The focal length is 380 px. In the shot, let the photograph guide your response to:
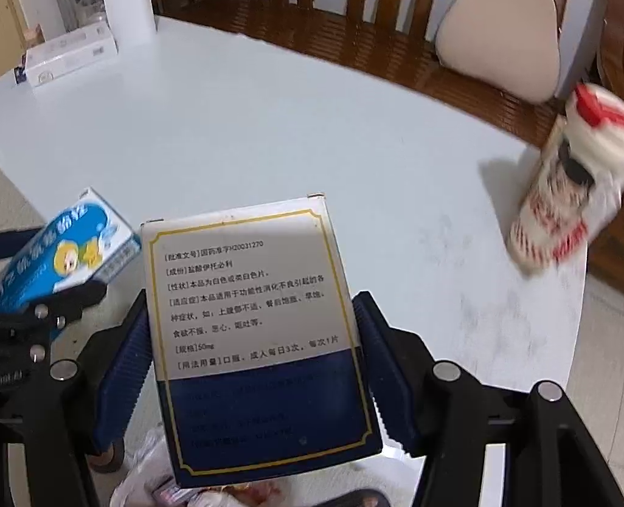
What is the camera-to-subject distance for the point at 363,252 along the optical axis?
1.203 feet

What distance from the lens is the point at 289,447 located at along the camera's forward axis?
93 millimetres

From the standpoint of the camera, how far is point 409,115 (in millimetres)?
499

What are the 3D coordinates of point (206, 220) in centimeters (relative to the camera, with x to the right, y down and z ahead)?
(-3.2, -1.0, 11.2)

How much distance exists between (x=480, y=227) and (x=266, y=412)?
365 mm

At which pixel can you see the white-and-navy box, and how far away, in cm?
[258,338], 10.3 cm

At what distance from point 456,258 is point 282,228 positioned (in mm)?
300

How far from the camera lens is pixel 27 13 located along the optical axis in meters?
0.919

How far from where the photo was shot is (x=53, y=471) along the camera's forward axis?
1.80 inches

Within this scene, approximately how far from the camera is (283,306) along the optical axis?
4.20 inches

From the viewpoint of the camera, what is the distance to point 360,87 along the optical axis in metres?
0.533

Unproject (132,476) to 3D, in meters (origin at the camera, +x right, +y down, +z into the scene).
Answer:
(-0.257, 0.358, 0.456)

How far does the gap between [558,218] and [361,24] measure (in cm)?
120.1

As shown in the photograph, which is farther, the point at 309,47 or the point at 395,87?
the point at 309,47

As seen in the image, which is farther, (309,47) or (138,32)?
(309,47)

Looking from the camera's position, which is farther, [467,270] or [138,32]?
[138,32]

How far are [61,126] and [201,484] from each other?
1.836 feet

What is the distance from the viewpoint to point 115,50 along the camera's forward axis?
55.7 cm
